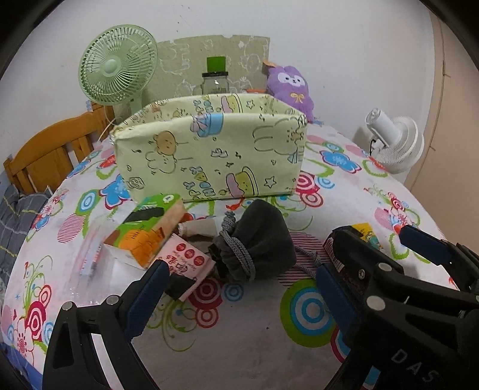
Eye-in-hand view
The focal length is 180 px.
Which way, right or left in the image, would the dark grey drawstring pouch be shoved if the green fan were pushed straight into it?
Right
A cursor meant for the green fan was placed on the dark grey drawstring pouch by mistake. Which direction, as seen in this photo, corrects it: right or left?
Left
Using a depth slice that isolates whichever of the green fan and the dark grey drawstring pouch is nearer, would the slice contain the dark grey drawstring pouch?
Yes
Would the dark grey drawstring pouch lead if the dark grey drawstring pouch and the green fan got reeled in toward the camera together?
Yes
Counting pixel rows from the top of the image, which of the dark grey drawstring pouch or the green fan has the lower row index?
The green fan
